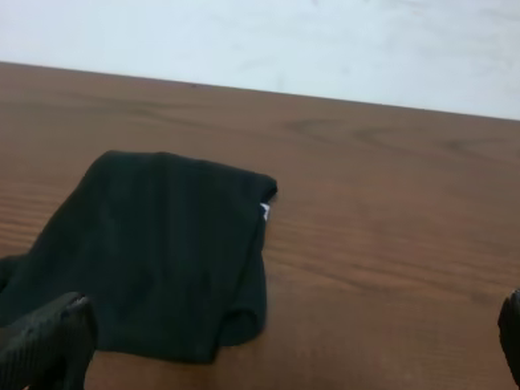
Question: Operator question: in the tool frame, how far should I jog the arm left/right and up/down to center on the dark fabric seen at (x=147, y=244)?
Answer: left 10.4 cm / down 11.0 cm

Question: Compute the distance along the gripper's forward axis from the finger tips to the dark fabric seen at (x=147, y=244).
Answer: 17.0 cm

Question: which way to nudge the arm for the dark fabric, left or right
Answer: left

